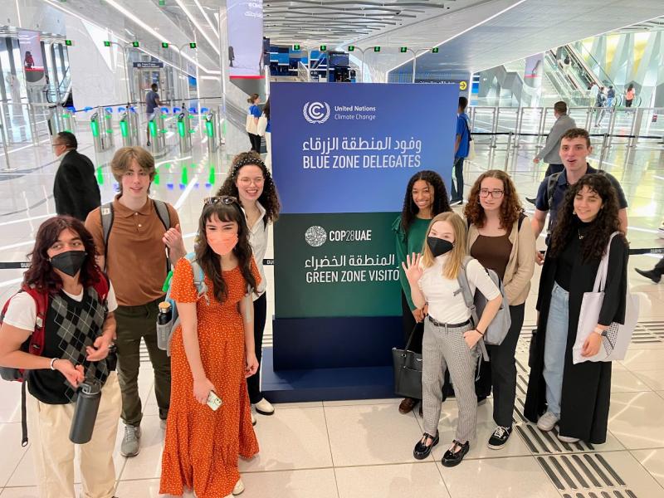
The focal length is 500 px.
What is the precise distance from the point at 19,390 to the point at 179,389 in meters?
1.69

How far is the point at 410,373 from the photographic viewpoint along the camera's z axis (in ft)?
9.33

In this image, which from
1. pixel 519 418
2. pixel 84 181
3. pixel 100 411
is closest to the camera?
pixel 100 411

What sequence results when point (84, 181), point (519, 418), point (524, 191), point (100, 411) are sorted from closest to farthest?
point (100, 411)
point (519, 418)
point (84, 181)
point (524, 191)

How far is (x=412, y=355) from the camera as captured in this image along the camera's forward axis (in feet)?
9.22

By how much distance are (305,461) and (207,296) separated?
1130 mm

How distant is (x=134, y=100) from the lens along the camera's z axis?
53.3ft

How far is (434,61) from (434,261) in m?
28.6

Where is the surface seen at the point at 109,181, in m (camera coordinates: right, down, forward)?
(-4.17, -1.27, 9.41)

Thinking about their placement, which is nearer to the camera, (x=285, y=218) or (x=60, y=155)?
(x=285, y=218)

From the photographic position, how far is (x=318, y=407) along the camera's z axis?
313 centimetres

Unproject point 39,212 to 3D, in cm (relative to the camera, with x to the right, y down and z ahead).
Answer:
(-423, -52, 725)

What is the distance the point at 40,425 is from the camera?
188 cm

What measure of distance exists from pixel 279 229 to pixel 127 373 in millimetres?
1164

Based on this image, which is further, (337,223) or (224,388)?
(337,223)

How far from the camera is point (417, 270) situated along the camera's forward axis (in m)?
2.45

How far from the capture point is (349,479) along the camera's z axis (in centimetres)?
252

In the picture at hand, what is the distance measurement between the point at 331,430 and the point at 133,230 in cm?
157

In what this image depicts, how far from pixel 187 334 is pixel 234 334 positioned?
23cm

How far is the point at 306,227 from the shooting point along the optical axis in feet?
10.1

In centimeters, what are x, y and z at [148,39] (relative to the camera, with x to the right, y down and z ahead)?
(-675, -773, 1848)

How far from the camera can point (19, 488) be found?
2.38m
